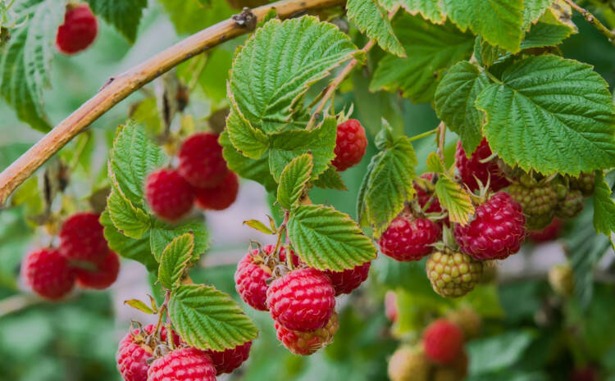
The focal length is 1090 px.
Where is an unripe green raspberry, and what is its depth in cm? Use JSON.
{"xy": [453, 273], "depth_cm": 31.7}
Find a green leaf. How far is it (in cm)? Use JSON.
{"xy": [285, 68], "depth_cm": 29.5}
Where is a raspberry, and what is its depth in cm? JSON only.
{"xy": [493, 229], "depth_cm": 30.6}
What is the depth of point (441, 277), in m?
0.32
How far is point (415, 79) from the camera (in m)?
0.36
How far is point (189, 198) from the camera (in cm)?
40.3
